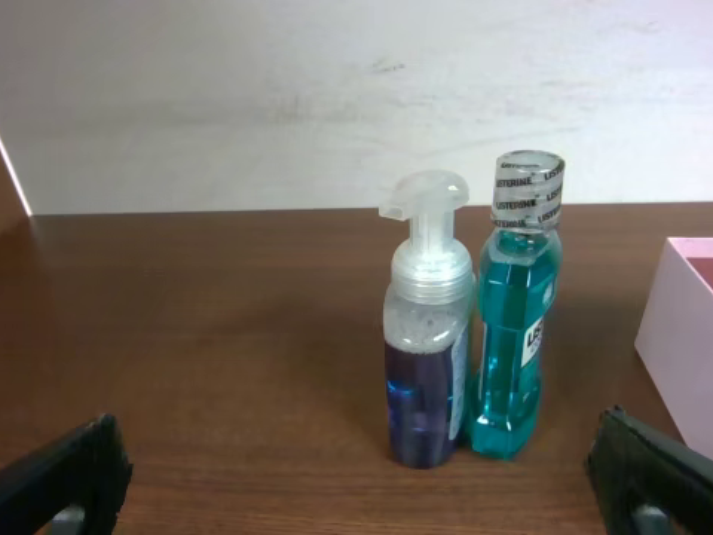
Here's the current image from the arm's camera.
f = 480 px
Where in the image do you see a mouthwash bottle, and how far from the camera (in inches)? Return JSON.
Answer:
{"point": [517, 327], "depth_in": 9.5}
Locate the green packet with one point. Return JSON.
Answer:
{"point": null}
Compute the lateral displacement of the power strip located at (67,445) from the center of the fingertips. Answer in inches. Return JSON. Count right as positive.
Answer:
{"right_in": null}
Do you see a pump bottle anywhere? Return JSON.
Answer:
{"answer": true}
